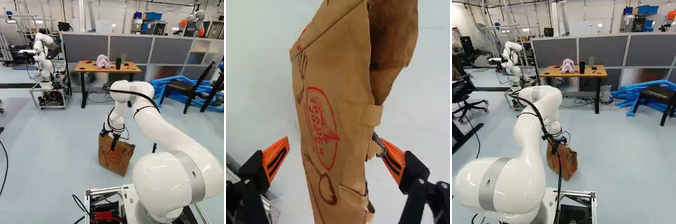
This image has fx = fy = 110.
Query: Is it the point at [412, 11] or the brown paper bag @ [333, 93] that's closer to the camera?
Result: the point at [412, 11]
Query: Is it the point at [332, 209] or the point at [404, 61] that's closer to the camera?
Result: the point at [404, 61]
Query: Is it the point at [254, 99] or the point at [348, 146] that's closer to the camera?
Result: the point at [348, 146]
